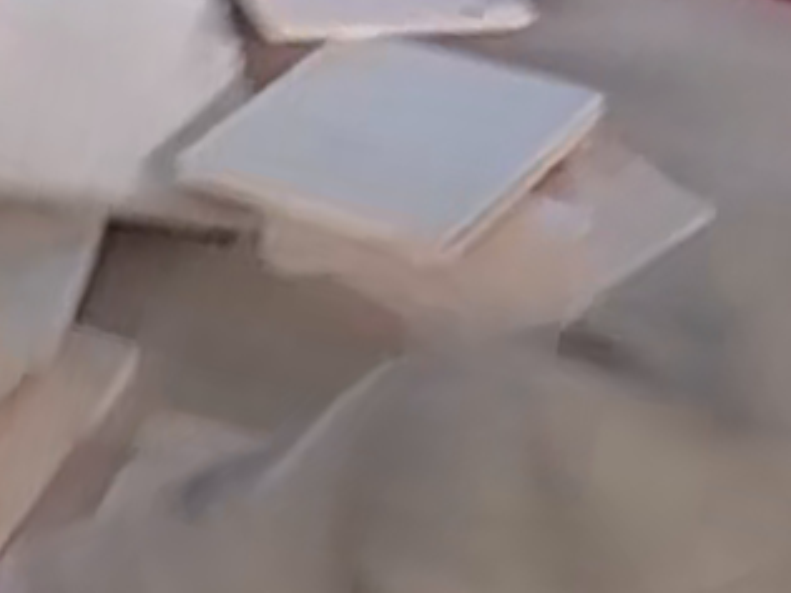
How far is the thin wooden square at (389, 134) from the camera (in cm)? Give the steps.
Edge pixels: (176, 174), (604, 99)
Actual size ≈ 13.2 cm
Size in the image = √((604 − 176)² + (174 − 99)²) = 435 px
Focal length ≈ 1970 px
Distance = focal length × actual size ÷ size in the image = 1970 × 13.2 ÷ 435 = 59.8 cm
